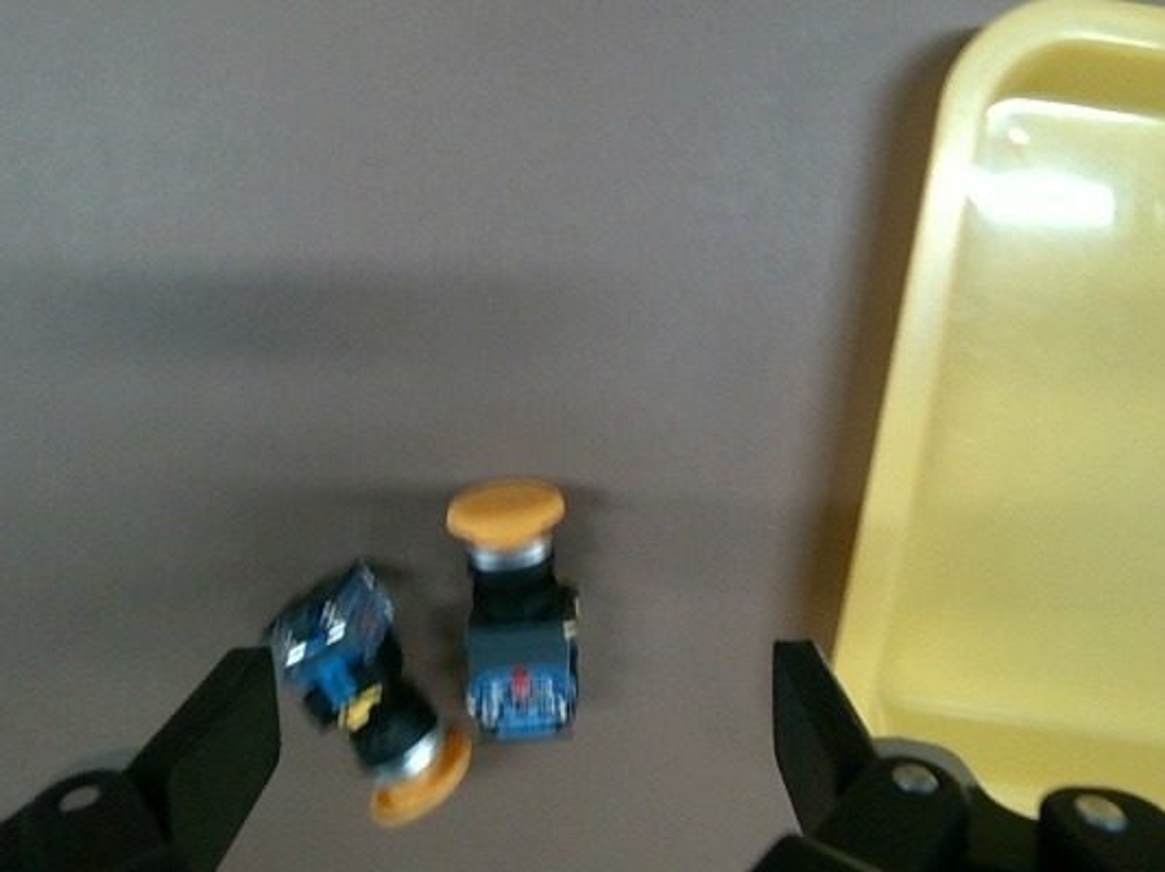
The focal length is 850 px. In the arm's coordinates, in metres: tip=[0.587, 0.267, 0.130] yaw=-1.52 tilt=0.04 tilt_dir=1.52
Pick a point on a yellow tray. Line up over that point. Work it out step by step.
Yellow tray: pixel (1098, 439)
Spot straight below the gripper: (559, 494)
Error right in the image ≈ 0.185 m
Error up in the image ≈ 0.013 m
Image right, in the arm's axes = (cos(yaw), sin(yaw)) = (cos(-1.52), sin(-1.52)) = (0.051, -0.999)
Image up, in the arm's axes = (-sin(yaw), cos(yaw)) = (0.999, 0.051)
Move = error right * image right + error up * image up = 0.185 * (0.051, -0.999) + 0.013 * (0.999, 0.051) = (0.022, -0.184) m
Target = tip + move = (0.587, 0.267) + (0.022, -0.184) = (0.609, 0.083) m
Length of the move = sqrt(0.022^2 + (-0.184)^2) = 0.185 m
Lined up to begin with (within 0.02 m)? 0.185 >= 0.02, so no
